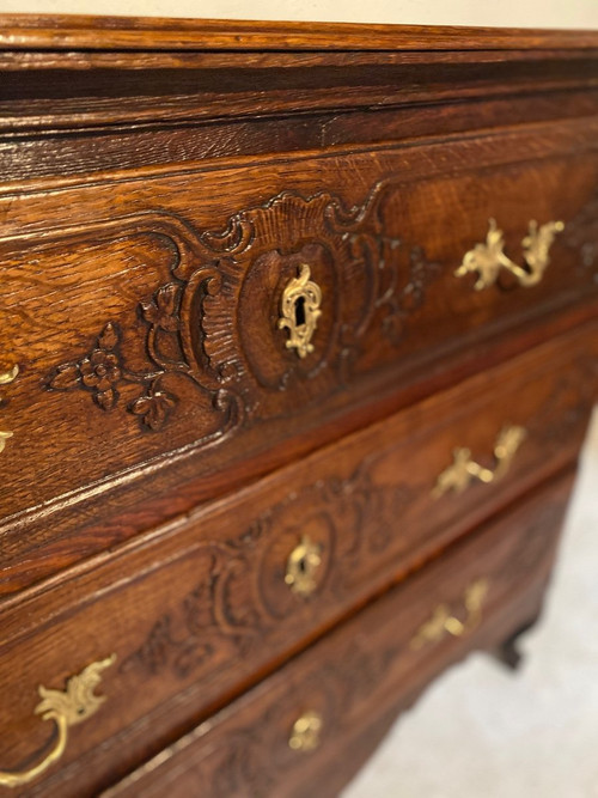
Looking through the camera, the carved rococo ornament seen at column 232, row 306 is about 85.7 centimetres away.
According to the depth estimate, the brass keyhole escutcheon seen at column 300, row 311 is 90.2 centimetres from the camera.
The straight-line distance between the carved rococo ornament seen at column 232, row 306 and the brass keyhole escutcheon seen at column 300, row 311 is 7.1 centimetres.
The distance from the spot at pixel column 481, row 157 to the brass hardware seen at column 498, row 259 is 11.3 centimetres.
